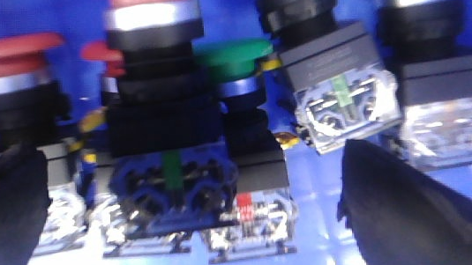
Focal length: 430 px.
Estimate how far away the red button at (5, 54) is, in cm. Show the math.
Physical span ≈ 1.3 cm
Edges: (3, 38), (9, 75)
Span in pixels = √((9 - 3)² + (75 - 38)²) = 37 px
Depth = focal length × physical span / span in pixels = 430 × 1.3 / 37 = 15.1 cm
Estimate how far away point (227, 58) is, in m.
0.148
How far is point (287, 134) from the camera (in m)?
0.174
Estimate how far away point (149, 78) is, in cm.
12.3
